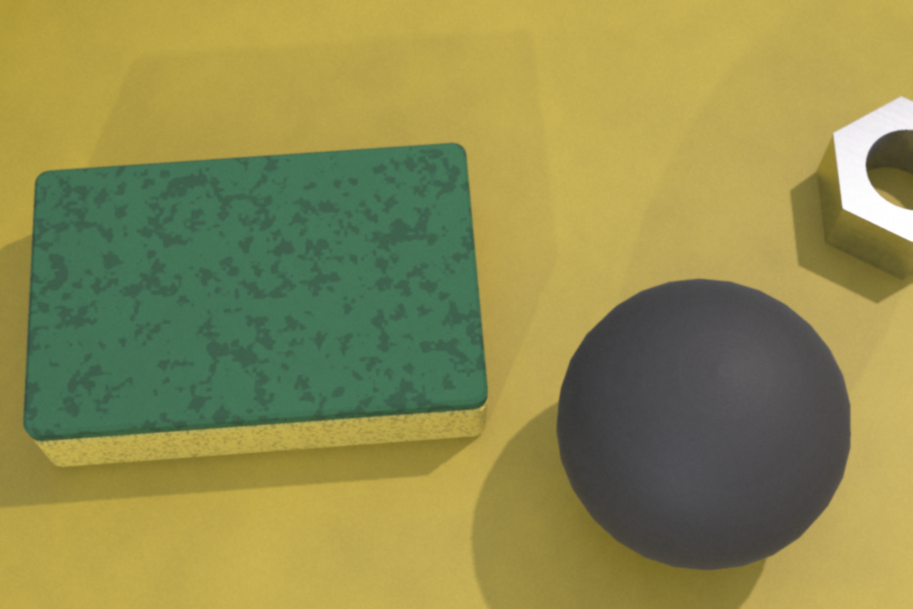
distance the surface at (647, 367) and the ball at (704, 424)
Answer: Around 1.7 cm.
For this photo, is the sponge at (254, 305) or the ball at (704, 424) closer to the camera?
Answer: Closer: the ball
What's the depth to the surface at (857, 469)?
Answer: It's 36.2 cm away.
